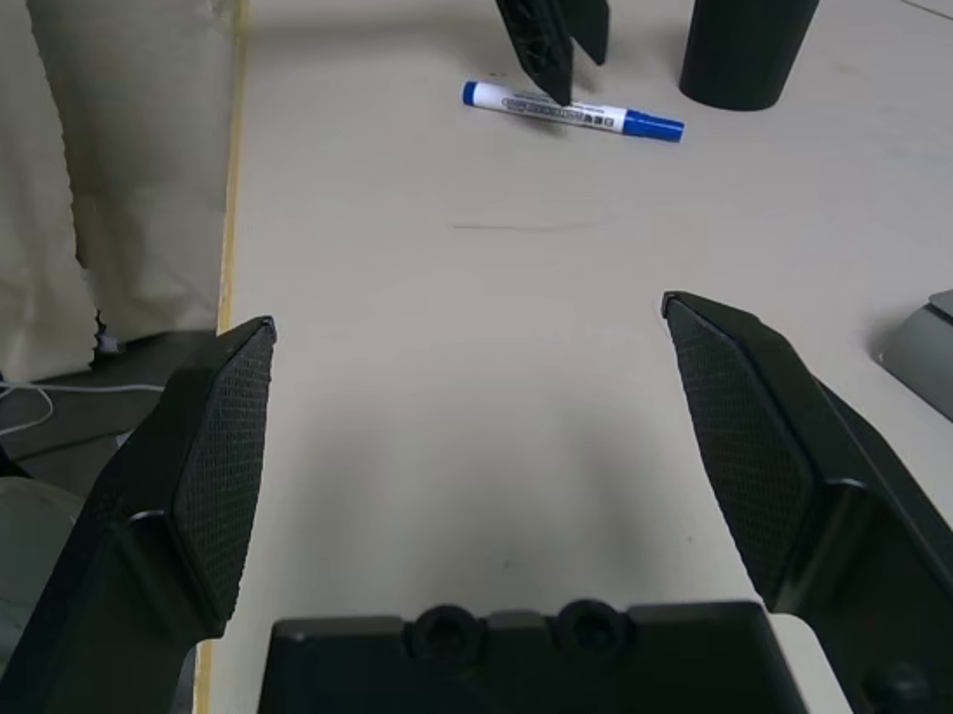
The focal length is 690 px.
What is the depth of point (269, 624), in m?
0.16
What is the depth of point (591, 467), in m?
0.20
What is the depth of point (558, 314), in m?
0.25
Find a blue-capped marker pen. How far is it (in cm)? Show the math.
Location: (481, 94)
Opposite edges: (463, 91), (682, 132)
Span in the image = √((682 - 463)² + (132 - 91)²) = 223 px
Real span ≈ 11.8 cm
Distance = focal length × real span / span in the image = 690 × 11.8 / 223 = 36.5 cm
